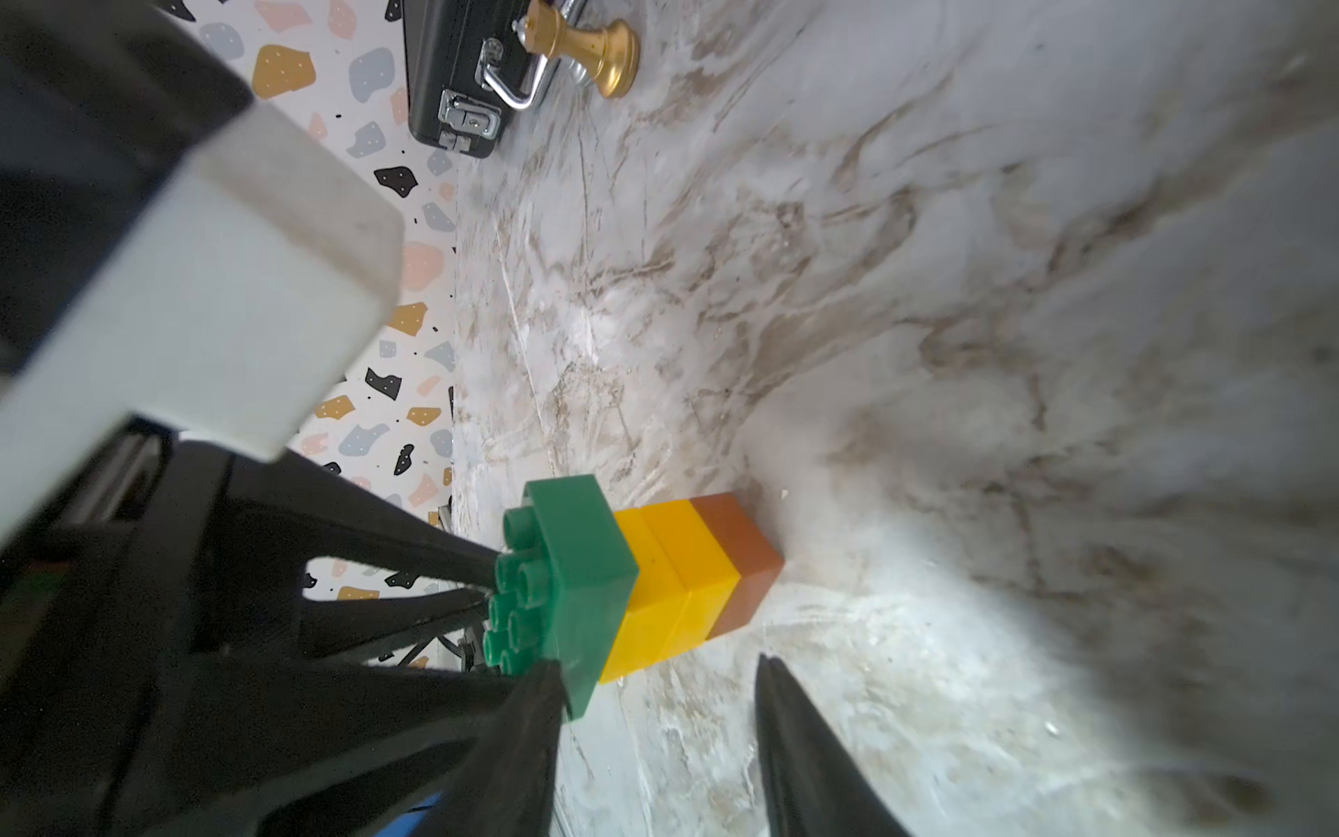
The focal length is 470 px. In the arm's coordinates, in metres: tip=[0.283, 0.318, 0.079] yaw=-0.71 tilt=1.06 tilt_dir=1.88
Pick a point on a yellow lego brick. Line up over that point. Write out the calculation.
Yellow lego brick: at (704, 568)
Where the gripper would land: (854, 615)
Error right in the image ≈ -0.028 m
Error up in the image ≈ 0.009 m
Image right, in the arm's axes = (cos(yaw), sin(yaw)) = (cos(-0.71), sin(-0.71)) = (0.758, -0.652)
Image up, in the arm's axes = (-sin(yaw), cos(yaw)) = (0.652, 0.758)
Move = error right · image right + error up · image up = -0.028 · (0.758, -0.652) + 0.009 · (0.652, 0.758) = (-0.015, 0.025) m
Goal = tip + move = (0.283, 0.318) + (-0.015, 0.025) = (0.268, 0.343) m
Distance to move = √((-0.015)² + 0.025²) = 0.029 m
Lined up before the move (within 0.02 m)? 0.029 ≥ 0.02, so no
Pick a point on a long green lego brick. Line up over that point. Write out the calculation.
Long green lego brick: at (569, 565)
Where the gripper would land: (854, 615)
Error right in the image ≈ -0.018 m
Error up in the image ≈ 0.019 m
Image right, in the arm's axes = (cos(yaw), sin(yaw)) = (cos(-0.71), sin(-0.71)) = (0.758, -0.652)
Image up, in the arm's axes = (-sin(yaw), cos(yaw)) = (0.652, 0.758)
Move = error right · image right + error up · image up = -0.018 · (0.758, -0.652) + 0.019 · (0.652, 0.758) = (-0.001, 0.026) m
Goal = tip + move = (0.283, 0.318) + (-0.001, 0.026) = (0.282, 0.344) m
Distance to move = √((-0.001)² + 0.026²) = 0.026 m
Lined up before the move (within 0.02 m)? 0.026 ≥ 0.02, so no
